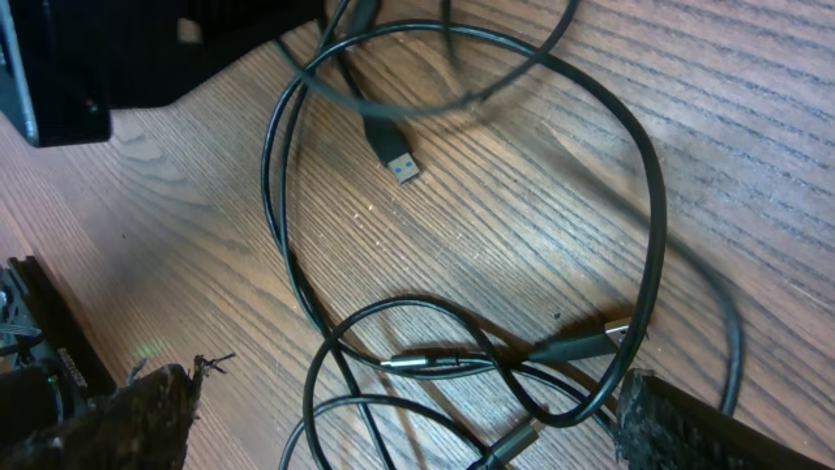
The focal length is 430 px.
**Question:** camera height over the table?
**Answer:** 19.4 cm.

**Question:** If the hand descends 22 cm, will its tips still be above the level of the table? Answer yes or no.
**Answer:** No.

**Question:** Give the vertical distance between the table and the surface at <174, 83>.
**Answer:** 11.6 cm.

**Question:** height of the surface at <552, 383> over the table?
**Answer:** 0.0 cm.

